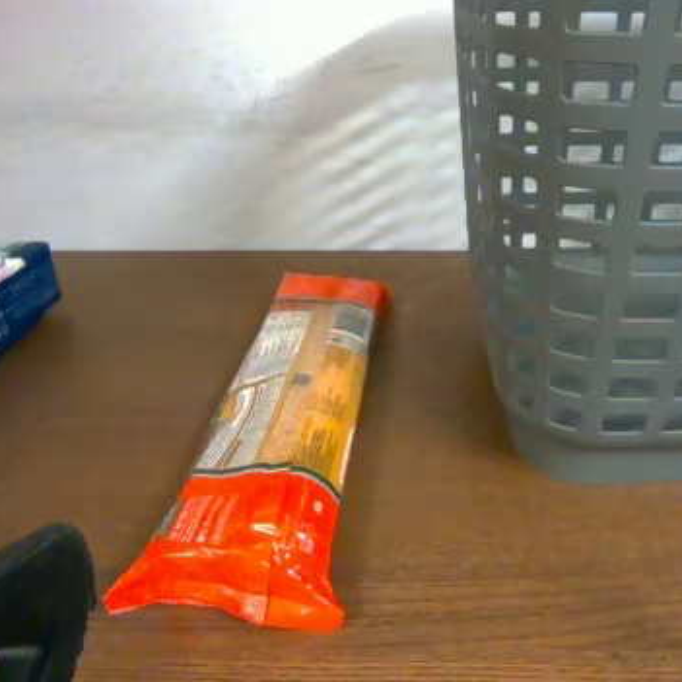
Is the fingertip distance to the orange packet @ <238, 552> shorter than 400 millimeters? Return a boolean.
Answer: true
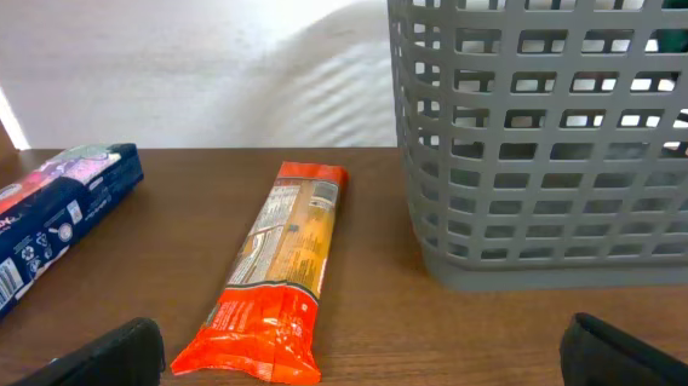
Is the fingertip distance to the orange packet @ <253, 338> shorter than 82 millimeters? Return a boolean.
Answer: false
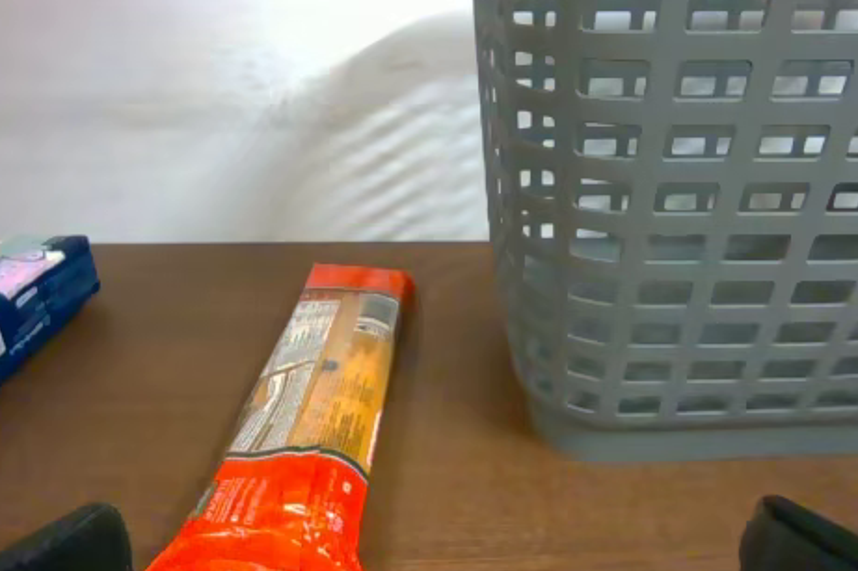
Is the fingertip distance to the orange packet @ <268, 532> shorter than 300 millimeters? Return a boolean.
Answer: true
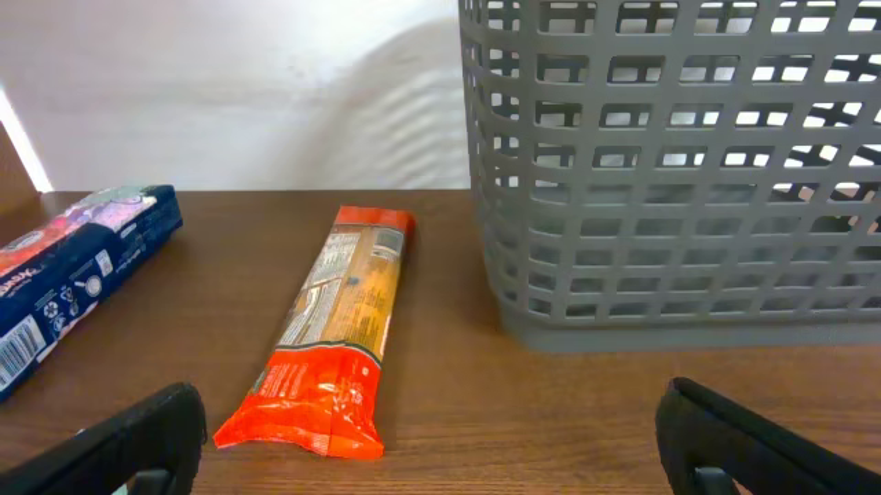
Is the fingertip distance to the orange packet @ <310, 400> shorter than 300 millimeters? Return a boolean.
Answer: true
